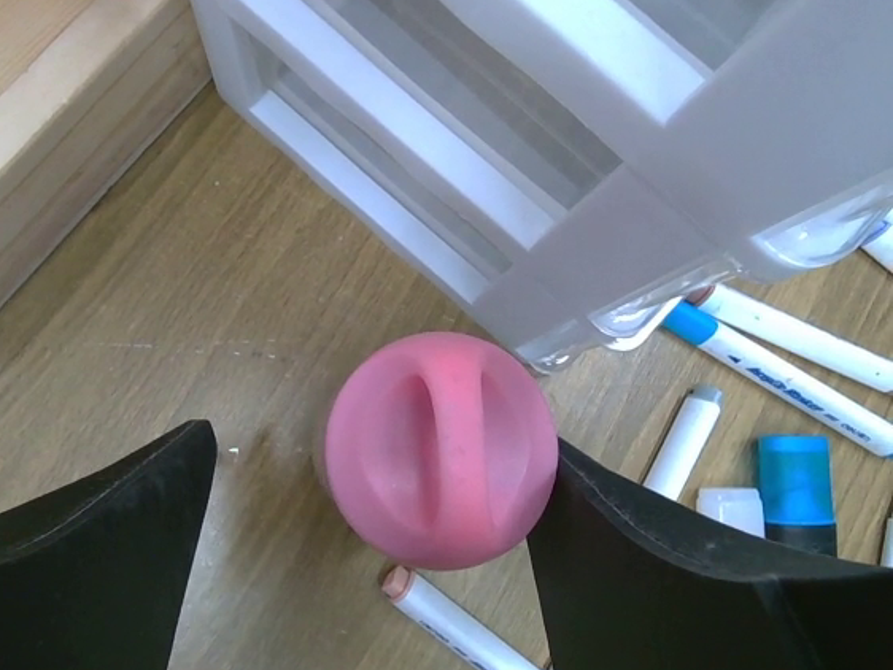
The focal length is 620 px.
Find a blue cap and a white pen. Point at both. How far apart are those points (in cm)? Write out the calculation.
Blue cap: at (795, 489), depth: about 22.6 cm
White pen: at (410, 592), depth: about 21.3 cm
Offset across the image: about 14.5 cm
Depth offset = 22.6 - 21.3 = 1.3 cm
Distance = sqrt(offset across the image^2 + depth offset^2) = sqrt(14.5^2 + 1.3^2) = 14.6 cm
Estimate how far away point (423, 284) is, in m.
0.238
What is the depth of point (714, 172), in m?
0.097
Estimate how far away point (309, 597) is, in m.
0.219
